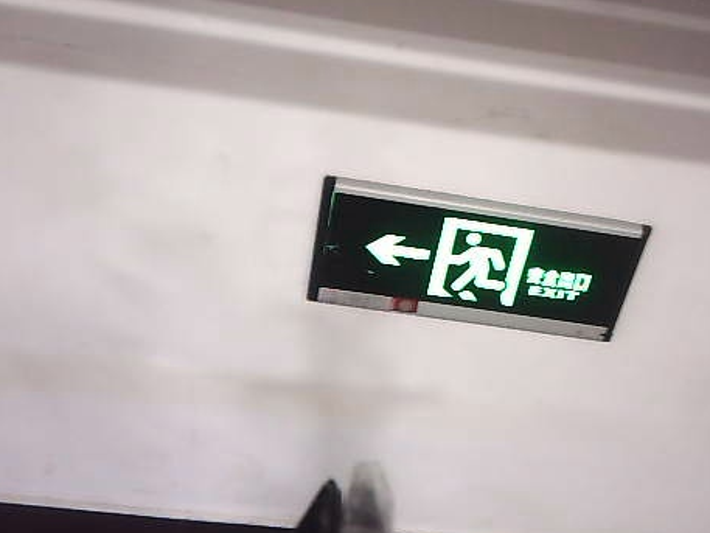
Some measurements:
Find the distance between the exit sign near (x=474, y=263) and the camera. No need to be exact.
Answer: 33 inches
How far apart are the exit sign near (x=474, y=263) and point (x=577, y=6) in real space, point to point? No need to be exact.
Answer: 12 inches
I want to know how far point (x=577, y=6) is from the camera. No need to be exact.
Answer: 27 inches
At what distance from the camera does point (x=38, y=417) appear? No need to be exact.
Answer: 39 inches
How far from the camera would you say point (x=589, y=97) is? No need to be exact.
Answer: 29 inches
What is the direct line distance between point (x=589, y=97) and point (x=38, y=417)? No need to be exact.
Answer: 32 inches
